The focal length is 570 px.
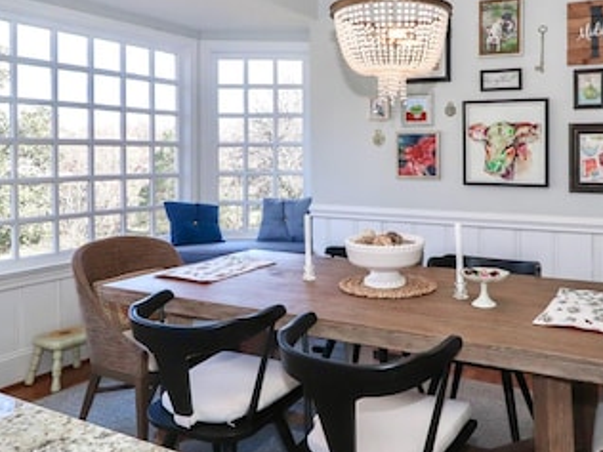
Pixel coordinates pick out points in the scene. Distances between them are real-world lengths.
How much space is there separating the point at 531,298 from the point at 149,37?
3.47 m

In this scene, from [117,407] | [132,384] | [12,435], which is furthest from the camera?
[117,407]

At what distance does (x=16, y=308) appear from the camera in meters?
3.64

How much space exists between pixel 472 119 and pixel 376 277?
5.37ft

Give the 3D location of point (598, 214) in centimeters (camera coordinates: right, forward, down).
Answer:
(169, 303, -6)

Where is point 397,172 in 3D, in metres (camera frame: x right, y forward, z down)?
(0.66, 3.72, -0.36)

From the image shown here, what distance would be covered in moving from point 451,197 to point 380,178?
0.52 metres

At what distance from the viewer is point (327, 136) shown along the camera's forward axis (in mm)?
4011

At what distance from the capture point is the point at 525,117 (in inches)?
125

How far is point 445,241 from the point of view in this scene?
3.57 meters

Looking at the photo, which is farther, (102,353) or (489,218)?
(489,218)

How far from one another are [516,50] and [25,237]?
3.19 m

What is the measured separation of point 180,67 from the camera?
4631mm

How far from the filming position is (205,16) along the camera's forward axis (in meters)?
4.14

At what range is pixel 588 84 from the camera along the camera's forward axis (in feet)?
9.67

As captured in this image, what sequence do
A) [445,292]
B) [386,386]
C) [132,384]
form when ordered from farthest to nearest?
[132,384], [445,292], [386,386]

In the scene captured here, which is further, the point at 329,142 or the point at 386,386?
the point at 329,142

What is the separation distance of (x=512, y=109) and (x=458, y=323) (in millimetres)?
1929

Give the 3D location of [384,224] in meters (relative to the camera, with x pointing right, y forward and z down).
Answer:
(0.58, 3.81, -0.02)

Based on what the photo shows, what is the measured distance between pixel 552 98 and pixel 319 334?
84.0 inches

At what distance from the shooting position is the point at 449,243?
3557 mm

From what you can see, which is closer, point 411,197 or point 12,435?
point 12,435

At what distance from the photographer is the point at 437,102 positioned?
349 cm
